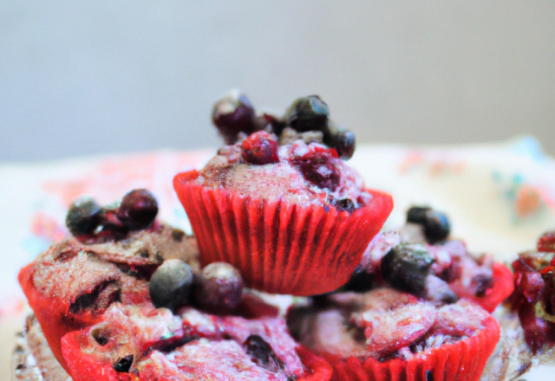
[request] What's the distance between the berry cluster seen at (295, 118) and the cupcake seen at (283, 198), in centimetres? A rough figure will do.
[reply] 3 cm.
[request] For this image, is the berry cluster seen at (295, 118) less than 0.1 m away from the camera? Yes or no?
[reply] No.
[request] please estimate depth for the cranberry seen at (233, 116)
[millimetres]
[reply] 238 mm.
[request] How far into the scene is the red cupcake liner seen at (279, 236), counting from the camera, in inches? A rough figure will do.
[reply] 9 in.
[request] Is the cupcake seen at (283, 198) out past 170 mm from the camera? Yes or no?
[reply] Yes.
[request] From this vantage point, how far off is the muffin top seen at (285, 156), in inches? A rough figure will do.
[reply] 9 in.
